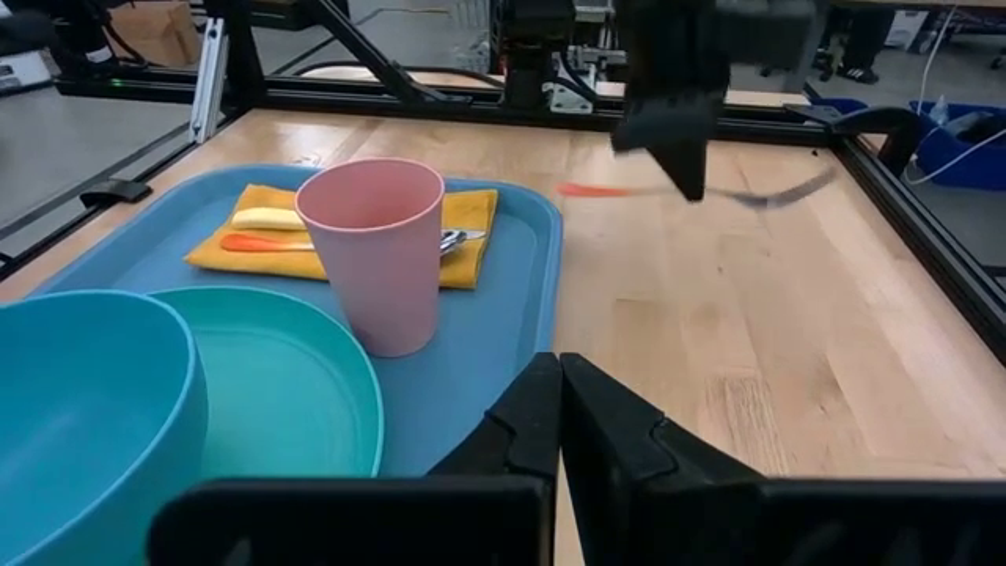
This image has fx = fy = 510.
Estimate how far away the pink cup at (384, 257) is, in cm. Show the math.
Real span ≈ 6.5 cm
Edges: (321, 257), (439, 257)
Span in the image = 439 - 321 = 118 px
Distance from the camera = focal length · real span / span in the image = 510 · 6.5 / 118 = 28.1 cm
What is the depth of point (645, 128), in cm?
30.0
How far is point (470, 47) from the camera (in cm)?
287.2
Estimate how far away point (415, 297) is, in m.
0.302
